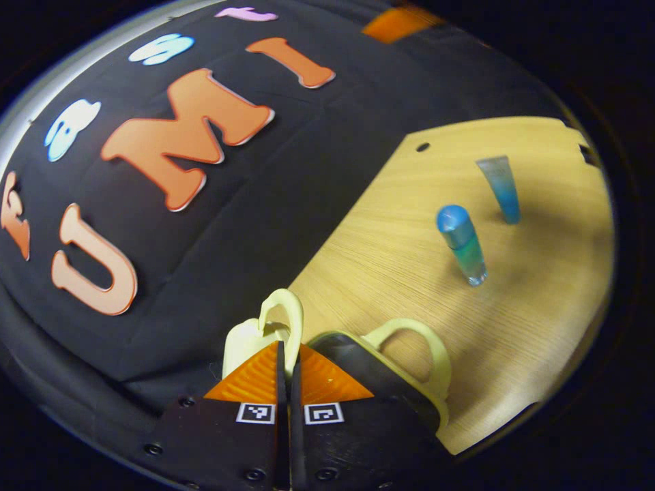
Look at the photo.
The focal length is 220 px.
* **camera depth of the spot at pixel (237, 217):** 53.7 centimeters
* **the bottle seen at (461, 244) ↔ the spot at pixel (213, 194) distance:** 53.6 centimeters
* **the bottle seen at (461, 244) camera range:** 21.5 centimeters
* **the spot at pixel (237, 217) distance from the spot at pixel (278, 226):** 12.2 centimeters
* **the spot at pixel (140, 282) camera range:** 42.0 centimeters
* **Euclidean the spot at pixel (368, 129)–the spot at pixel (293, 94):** 28.4 centimeters
